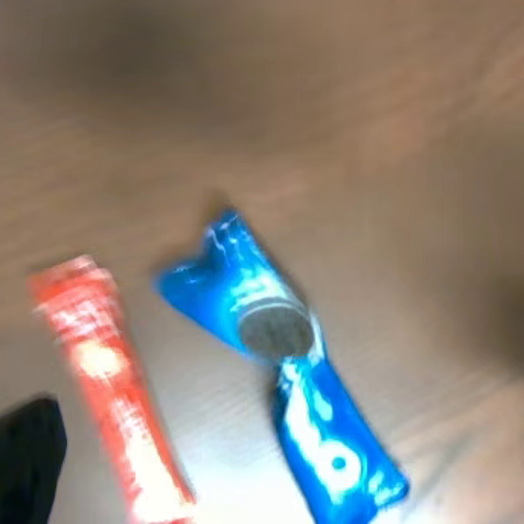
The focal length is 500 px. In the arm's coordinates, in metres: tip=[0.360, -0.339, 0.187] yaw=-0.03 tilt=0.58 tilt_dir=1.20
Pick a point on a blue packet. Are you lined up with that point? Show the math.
Blue packet: at (224, 287)
Spot straight below the gripper: (225, 341)
Gap right in the image ≈ -0.001 m
Gap up in the image ≈ 0.029 m
Image right, in the arm's axes = (cos(yaw), sin(yaw)) = (cos(-0.03), sin(-0.03)) = (1.000, -0.030)
Image up, in the arm's axes = (-sin(yaw), cos(yaw)) = (0.030, 1.000)
Move = gap right × image right + gap up × image up = -0.001 × (1.000, -0.030) + 0.029 × (0.030, 1.000) = (0.000, 0.029) m
Target = tip + move = (0.360, -0.339) + (0.000, 0.029) = (0.360, -0.310) m
Length of the move = √(0.000² + 0.029²) = 0.029 m
Lined up (within 0.02 m)? 0.029 ≥ 0.02, so no
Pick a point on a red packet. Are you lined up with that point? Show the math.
Red packet: at (75, 290)
Spot straight below the gripper: (225, 341)
Gap right in the image ≈ -0.081 m
Gap up in the image ≈ 0.027 m
Image right, in the arm's axes = (cos(yaw), sin(yaw)) = (cos(-0.03), sin(-0.03)) = (1.000, -0.030)
Image up, in the arm's axes = (-sin(yaw), cos(yaw)) = (0.030, 1.000)
Move = gap right × image right + gap up × image up = -0.081 × (1.000, -0.030) + 0.027 × (0.030, 1.000) = (-0.080, 0.029) m
Target = tip + move = (0.360, -0.339) + (-0.080, 0.029) = (0.280, -0.310) m
Length of the move = √((-0.080)² + 0.029²) = 0.085 m
Lined up (within 0.02 m)? 0.085 ≥ 0.02, so no
